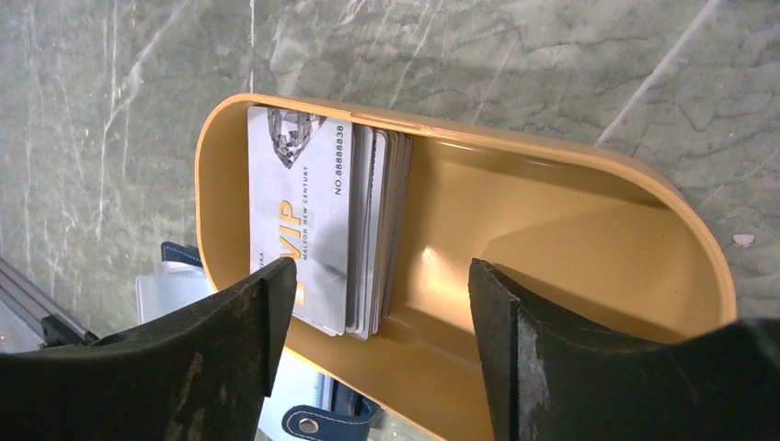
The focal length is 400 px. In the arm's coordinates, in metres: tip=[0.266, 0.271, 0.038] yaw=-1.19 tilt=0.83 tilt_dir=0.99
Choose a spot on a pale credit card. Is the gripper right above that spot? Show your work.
Pale credit card: at (299, 141)
Where the gripper would land: (393, 263)
Error right in the image ≈ -0.032 m
Error up in the image ≈ 0.046 m
Image right, in the arm's axes = (cos(yaw), sin(yaw)) = (cos(-1.19), sin(-1.19)) = (0.372, -0.928)
Image up, in the arm's axes = (-sin(yaw), cos(yaw)) = (0.928, 0.372)
Move = error right × image right + error up × image up = -0.032 × (0.372, -0.928) + 0.046 × (0.928, 0.372) = (0.031, 0.047) m
Goal = tip + move = (0.266, 0.271) + (0.031, 0.047) = (0.297, 0.318) m
Distance to move = √(0.031² + 0.047²) = 0.056 m
Lined up (within 0.02 m)? 0.056 ≥ 0.02, so no
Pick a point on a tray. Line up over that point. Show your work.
Tray: at (545, 206)
Where the gripper would land: (393, 263)
Error right in the image ≈ 0.052 m
Error up in the image ≈ 0.024 m
Image right, in the arm's axes = (cos(yaw), sin(yaw)) = (cos(-1.19), sin(-1.19)) = (0.372, -0.928)
Image up, in the arm's axes = (-sin(yaw), cos(yaw)) = (0.928, 0.372)
Move = error right × image right + error up × image up = 0.052 × (0.372, -0.928) + 0.024 × (0.928, 0.372) = (0.042, -0.039) m
Goal = tip + move = (0.266, 0.271) + (0.042, -0.039) = (0.308, 0.232) m
Distance to move = √(0.042² + (-0.039)²) = 0.057 m
Lined up already (within 0.02 m)? 0.057 ≥ 0.02, so no
